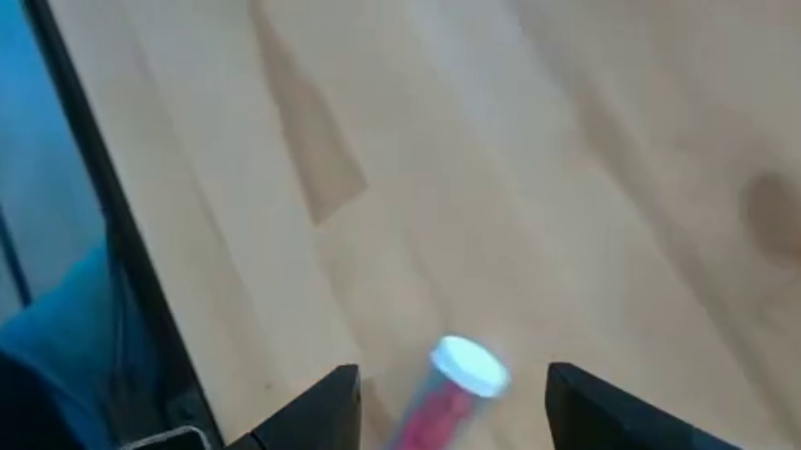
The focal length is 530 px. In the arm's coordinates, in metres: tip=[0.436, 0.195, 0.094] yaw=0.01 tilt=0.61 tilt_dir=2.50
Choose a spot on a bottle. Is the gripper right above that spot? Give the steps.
Bottle: at (434, 419)
Going straight down, the gripper lands at: (567, 344)
Gap right in the picture ≈ -0.044 m
Gap up in the picture ≈ -0.030 m
Picture right, in the arm's axes = (cos(yaw), sin(yaw)) = (cos(0.01), sin(0.01)) = (1.000, 0.010)
Picture up, in the arm's axes = (-sin(yaw), cos(yaw)) = (-0.010, 1.000)
Move = gap right × picture right + gap up × picture up = -0.044 × (1.000, 0.010) + (-0.030) × (-0.010, 1.000) = (-0.044, -0.030) m
Target = tip + move = (0.436, 0.195) + (-0.044, -0.030) = (0.392, 0.165) m
Distance to move = √((-0.044)² + (-0.030)²) = 0.053 m
Lined up (within 0.02 m)? 0.053 ≥ 0.02, so no
